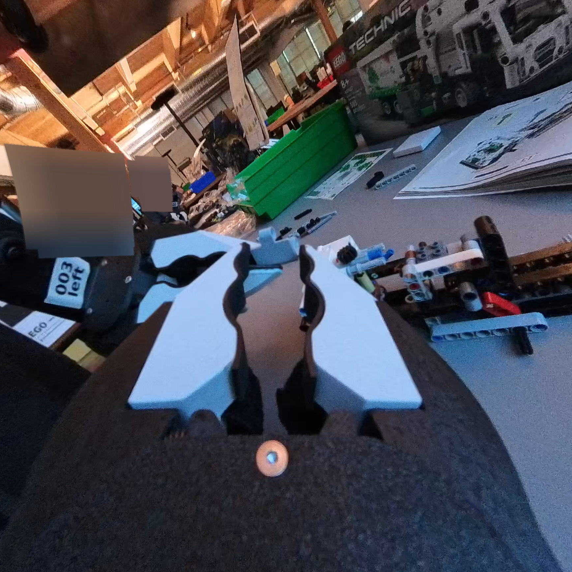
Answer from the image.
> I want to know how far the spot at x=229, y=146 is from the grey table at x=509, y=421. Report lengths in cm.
Estimated: 159.6 centimeters.
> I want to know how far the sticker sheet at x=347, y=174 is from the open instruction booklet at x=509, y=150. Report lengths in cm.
Estimated: 28.0 centimeters.
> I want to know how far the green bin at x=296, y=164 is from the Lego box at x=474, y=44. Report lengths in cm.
Estimated: 31.3 centimeters.
